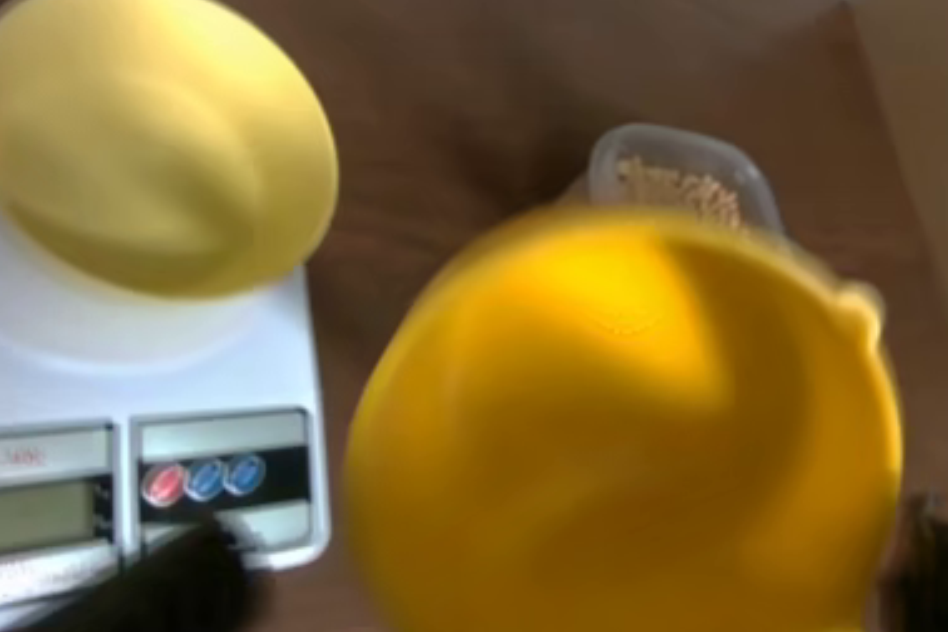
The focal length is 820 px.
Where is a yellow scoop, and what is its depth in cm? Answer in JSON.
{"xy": [628, 455], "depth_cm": 12.4}
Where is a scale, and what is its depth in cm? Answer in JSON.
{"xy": [76, 415], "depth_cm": 28.3}
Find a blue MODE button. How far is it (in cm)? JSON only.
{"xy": [249, 467], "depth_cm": 32.0}
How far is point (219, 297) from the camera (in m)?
0.271
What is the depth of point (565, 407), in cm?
12.2
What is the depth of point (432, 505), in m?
0.112
